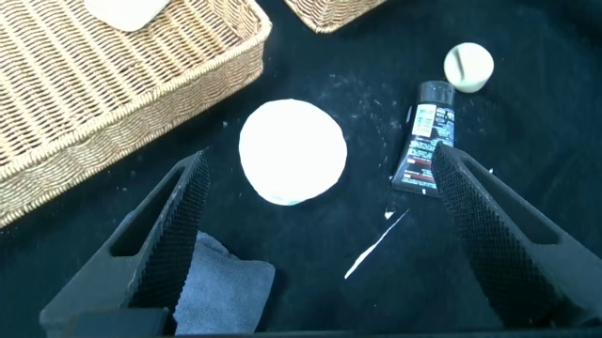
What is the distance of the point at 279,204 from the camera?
0.304 m

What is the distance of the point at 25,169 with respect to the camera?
217 mm

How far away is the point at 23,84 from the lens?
0.290 m

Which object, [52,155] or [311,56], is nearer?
[52,155]

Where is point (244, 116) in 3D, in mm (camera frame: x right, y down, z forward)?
(-56, -56, 333)

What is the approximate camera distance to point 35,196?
0.252 metres

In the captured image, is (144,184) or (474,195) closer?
(474,195)

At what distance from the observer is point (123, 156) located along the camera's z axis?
0.292 m

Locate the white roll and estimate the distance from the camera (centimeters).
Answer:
[293, 151], 28.9 centimeters

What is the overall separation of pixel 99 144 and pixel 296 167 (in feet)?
0.557

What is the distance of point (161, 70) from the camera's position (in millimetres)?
325

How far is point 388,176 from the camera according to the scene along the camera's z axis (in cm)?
34.2

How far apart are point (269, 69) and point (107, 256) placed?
12.62 inches

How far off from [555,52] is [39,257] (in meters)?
0.712

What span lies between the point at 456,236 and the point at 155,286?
1.100 feet

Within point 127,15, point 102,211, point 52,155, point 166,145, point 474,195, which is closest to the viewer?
point 474,195

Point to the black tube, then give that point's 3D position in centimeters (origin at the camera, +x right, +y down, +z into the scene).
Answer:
(423, 140), at (14.2, -3.0, 33.5)

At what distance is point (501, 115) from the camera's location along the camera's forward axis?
0.407m

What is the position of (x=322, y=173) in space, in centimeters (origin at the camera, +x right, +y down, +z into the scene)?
(2.6, 0.5, 29.0)
